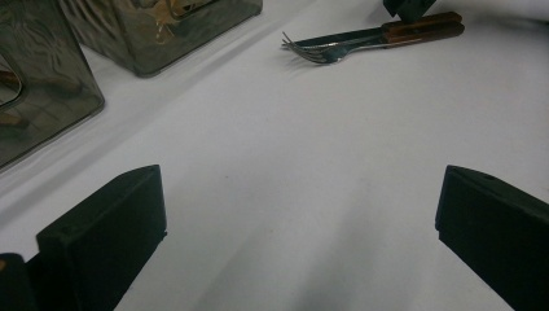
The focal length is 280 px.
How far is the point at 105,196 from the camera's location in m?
0.067

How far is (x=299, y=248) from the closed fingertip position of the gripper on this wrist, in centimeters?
4.3

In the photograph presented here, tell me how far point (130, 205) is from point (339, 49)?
22.4 cm

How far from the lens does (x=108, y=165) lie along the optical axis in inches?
6.16

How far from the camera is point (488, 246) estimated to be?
69mm

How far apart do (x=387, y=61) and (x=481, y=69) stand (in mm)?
86

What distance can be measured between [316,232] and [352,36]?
194mm

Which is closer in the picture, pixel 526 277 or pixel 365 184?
pixel 526 277

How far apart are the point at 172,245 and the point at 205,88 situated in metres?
0.115

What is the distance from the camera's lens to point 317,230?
5.61 inches

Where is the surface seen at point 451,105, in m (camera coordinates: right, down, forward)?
(0.135, -0.038, 0.214)

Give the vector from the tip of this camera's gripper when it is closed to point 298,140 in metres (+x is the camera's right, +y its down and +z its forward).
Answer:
(0.006, -0.017, 0.066)

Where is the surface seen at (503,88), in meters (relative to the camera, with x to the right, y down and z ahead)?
(0.192, -0.056, 0.234)

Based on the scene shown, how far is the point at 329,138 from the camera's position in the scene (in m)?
0.183

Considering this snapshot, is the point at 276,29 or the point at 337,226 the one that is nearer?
the point at 337,226

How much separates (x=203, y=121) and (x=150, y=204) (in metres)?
0.113

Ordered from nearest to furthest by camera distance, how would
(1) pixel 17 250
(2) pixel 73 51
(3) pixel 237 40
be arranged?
1. (1) pixel 17 250
2. (2) pixel 73 51
3. (3) pixel 237 40

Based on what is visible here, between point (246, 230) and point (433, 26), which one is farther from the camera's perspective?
point (433, 26)

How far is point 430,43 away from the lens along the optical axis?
0.272 meters

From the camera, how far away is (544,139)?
19.8 centimetres

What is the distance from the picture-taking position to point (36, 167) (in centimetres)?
15.1

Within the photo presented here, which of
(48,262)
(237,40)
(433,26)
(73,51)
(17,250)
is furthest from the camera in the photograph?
(433,26)

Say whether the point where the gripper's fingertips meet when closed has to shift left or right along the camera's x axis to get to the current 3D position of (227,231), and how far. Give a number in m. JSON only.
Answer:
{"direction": "left", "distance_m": 0.033}

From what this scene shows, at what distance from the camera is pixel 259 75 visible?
0.713 ft

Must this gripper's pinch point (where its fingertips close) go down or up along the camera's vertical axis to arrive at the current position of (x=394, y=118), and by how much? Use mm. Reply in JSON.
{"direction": "up", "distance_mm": 34}

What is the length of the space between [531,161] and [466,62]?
4.44 inches

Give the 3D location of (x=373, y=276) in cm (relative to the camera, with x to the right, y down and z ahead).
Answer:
(4.6, 5.6, 13.0)
